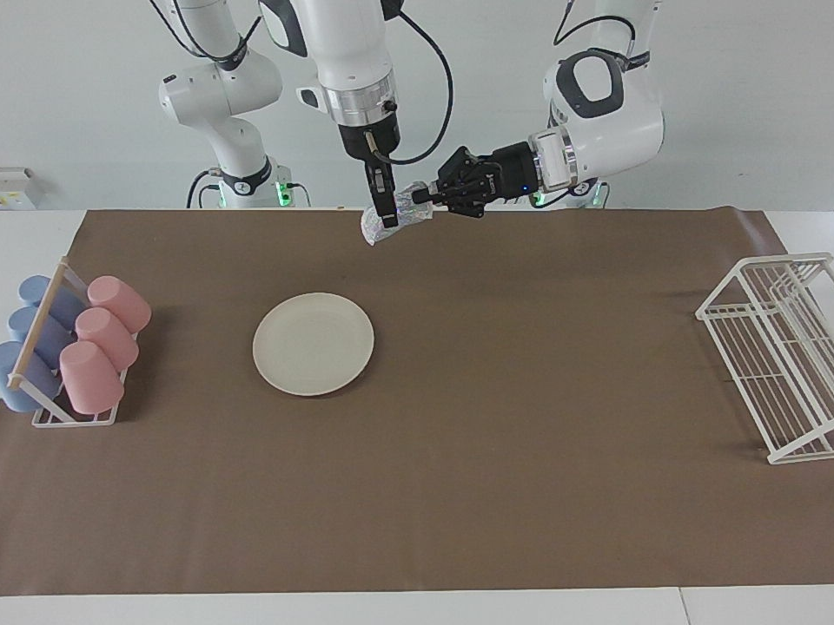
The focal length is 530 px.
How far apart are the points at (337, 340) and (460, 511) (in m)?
0.385
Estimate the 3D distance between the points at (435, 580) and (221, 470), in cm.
38.8
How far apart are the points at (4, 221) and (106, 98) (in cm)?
66.2
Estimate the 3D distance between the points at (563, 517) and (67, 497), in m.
0.791
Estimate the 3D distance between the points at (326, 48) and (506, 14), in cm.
114.9
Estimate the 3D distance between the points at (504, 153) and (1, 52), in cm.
162.0
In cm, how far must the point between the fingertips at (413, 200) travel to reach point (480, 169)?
10.8
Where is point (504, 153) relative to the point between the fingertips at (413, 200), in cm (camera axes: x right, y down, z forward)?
12.6, -5.5, -4.8
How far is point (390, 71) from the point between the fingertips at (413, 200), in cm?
21.2
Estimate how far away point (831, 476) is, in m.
0.898
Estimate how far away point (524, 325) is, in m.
1.064
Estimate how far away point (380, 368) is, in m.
0.999
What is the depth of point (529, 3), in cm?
148.9
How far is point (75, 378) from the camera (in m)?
0.822
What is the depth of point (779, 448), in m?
0.891
